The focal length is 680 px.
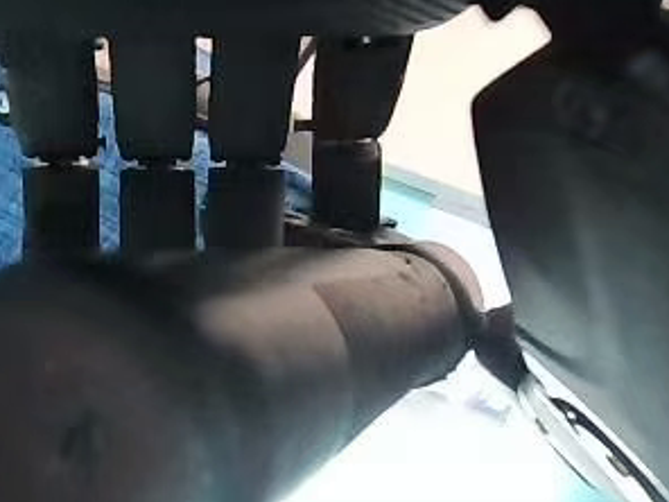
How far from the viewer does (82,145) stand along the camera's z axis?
0.130 meters

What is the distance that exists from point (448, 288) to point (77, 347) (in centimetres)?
5.7

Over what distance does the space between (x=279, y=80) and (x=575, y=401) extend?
0.248 feet

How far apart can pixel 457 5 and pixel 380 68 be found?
52mm

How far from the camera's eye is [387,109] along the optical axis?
13.3cm

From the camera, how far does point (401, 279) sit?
85 mm

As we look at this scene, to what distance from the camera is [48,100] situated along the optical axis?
0.119 metres

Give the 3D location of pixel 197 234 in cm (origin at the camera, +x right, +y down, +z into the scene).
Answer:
(-2.8, -0.4, 13.5)

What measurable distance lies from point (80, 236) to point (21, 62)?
3.7 cm

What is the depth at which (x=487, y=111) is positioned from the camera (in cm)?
6.6

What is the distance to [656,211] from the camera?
5.6 centimetres

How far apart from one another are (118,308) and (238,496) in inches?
0.70

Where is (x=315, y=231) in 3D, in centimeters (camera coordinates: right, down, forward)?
(-0.4, -0.4, 14.3)

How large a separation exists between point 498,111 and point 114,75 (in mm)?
84

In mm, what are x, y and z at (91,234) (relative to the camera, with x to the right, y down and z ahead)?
(-50, -4, 135)

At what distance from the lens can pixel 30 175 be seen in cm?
13.0

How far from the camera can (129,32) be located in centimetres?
6.8

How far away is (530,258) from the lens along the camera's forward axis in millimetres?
70
